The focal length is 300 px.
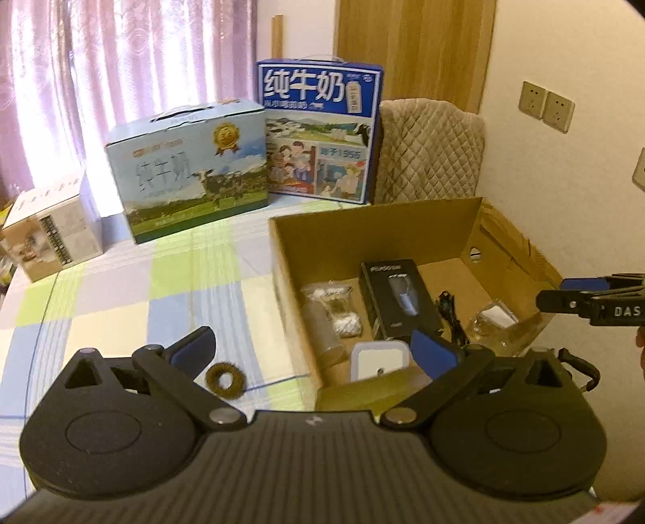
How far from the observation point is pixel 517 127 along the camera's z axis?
25.63 inches

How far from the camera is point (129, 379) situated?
0.077m

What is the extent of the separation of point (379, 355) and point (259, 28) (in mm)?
1311

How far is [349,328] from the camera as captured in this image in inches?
14.42

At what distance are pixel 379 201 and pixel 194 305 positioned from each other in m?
0.508

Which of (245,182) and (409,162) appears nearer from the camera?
(245,182)

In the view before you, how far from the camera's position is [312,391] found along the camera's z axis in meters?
0.217

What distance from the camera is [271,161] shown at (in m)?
0.582

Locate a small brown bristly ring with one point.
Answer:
(224, 377)

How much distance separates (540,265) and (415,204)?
0.651 ft

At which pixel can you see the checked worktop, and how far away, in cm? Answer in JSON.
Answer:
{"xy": [120, 298], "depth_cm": 39.6}

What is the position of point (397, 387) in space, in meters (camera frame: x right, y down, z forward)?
(0.072, 0.113, 0.238)

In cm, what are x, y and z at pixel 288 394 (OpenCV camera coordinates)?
(-3.0, 15.4, 31.7)

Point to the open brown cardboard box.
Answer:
(290,258)

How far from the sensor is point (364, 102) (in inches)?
18.58

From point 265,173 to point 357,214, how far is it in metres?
0.244

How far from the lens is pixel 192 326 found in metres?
0.376

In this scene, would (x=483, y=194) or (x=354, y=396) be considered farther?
(x=483, y=194)

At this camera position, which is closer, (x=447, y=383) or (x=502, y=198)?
(x=447, y=383)

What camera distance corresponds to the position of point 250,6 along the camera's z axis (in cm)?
92.5
